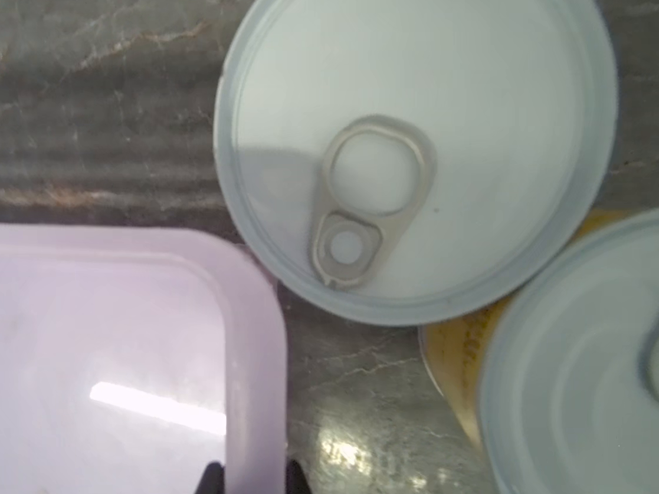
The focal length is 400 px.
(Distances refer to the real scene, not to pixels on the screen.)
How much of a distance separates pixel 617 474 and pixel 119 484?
0.152m

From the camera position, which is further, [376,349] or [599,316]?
[376,349]

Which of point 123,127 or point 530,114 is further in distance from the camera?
point 123,127

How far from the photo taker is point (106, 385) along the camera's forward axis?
0.447 ft

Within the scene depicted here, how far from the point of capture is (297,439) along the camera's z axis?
152 mm

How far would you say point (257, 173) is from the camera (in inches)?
3.29

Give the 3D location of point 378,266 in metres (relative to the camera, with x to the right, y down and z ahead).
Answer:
(0.009, 0.004, 0.087)

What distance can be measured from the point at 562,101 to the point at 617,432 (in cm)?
6.2

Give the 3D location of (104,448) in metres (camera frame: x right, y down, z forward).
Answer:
(-0.087, 0.074, 0.138)

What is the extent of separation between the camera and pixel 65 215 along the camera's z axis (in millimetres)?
149

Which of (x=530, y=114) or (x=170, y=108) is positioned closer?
(x=530, y=114)

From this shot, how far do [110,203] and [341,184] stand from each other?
11.1 cm

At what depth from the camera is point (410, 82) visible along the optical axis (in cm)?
8.5

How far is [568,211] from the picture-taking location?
0.285 feet

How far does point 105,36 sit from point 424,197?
139 millimetres

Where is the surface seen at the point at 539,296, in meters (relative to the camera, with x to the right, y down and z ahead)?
(0.040, 0.010, 0.089)

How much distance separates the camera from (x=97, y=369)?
0.136m

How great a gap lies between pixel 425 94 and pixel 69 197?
0.141m

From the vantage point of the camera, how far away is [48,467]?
0.139m

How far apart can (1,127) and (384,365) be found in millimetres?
182

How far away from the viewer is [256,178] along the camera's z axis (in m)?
0.084
